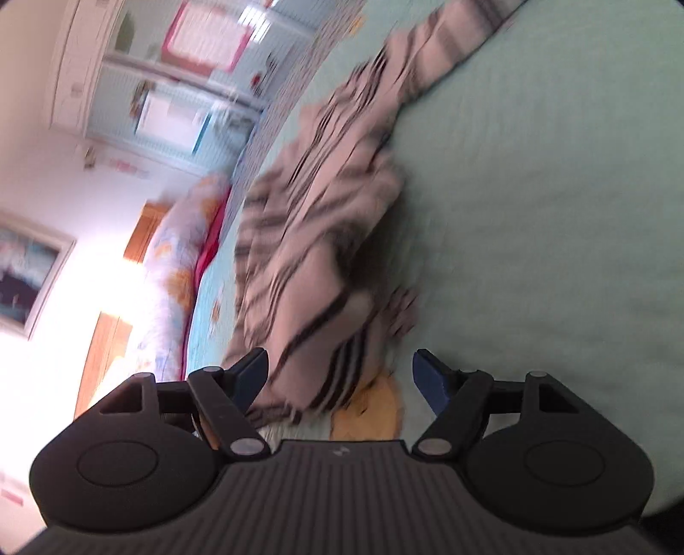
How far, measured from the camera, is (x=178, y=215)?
1380mm

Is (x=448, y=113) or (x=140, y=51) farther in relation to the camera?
(x=140, y=51)

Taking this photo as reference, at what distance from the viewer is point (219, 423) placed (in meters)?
0.064

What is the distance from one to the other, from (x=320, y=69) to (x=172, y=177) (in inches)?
77.72

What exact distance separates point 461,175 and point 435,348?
11.3 centimetres

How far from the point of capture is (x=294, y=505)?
0.140 feet

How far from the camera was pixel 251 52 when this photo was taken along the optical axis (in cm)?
179.6

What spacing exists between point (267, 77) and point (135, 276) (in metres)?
1.663

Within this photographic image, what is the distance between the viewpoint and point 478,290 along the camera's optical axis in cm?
15.8

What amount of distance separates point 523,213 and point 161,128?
9.210ft

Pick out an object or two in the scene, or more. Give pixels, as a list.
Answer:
- sweater (321, 205)

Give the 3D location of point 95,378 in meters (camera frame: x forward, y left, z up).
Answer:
(1.073, 1.135, -0.450)

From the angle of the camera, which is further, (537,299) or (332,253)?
(332,253)

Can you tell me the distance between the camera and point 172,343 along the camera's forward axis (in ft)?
3.329

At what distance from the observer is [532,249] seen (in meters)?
0.135

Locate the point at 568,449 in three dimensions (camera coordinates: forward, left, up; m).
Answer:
(0.047, -0.046, -0.035)

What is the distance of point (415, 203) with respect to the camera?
0.228 m

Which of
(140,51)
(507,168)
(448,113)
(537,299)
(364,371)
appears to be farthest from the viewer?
(140,51)
